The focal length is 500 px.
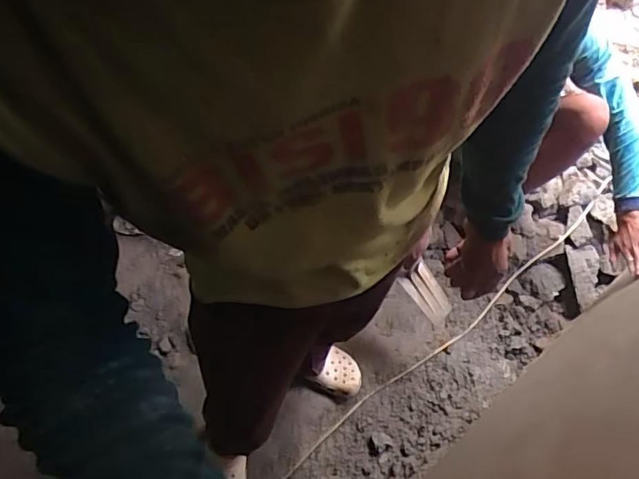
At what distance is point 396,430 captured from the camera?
1291 millimetres

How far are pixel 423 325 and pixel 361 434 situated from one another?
365mm

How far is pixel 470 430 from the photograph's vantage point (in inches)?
50.29

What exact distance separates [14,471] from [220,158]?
4.378 feet

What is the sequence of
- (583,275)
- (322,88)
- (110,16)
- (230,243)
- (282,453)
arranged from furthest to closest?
(583,275), (282,453), (230,243), (322,88), (110,16)

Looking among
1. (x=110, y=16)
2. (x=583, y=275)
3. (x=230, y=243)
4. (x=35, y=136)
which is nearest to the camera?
(x=110, y=16)

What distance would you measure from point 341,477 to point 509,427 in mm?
455

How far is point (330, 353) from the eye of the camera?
4.271ft

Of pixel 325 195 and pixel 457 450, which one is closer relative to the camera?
pixel 325 195

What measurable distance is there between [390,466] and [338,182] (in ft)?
3.528

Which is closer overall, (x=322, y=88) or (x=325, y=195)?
(x=322, y=88)

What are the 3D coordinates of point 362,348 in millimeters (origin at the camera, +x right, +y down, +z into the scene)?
(122, 309, 1393)

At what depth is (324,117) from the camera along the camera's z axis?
0.302 metres

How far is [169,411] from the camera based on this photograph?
32.7 centimetres

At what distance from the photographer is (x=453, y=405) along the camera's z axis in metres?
1.323

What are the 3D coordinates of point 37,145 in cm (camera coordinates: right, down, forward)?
(-13.1, -4.4, 23.9)

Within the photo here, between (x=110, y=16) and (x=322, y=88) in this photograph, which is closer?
(x=110, y=16)

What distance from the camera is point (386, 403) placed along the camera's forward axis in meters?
1.329

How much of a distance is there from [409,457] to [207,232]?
1100 mm

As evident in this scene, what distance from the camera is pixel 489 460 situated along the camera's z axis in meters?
1.232

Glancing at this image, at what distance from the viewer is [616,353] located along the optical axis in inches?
29.10

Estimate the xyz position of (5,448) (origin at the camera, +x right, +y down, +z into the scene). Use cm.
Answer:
(-78.9, 52.6, 129.9)

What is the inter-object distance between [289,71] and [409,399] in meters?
1.221
